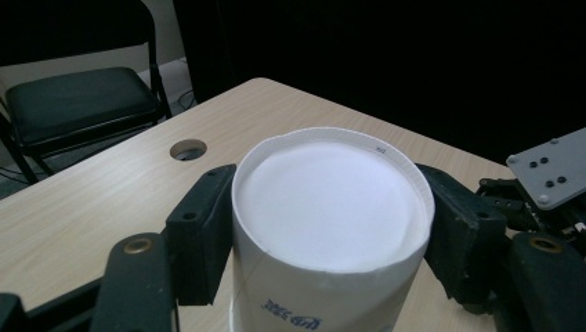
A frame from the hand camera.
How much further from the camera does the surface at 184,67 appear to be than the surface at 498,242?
171.5 cm
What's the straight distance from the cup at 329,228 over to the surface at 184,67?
192.4 cm
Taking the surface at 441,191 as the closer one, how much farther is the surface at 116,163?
29.9 cm
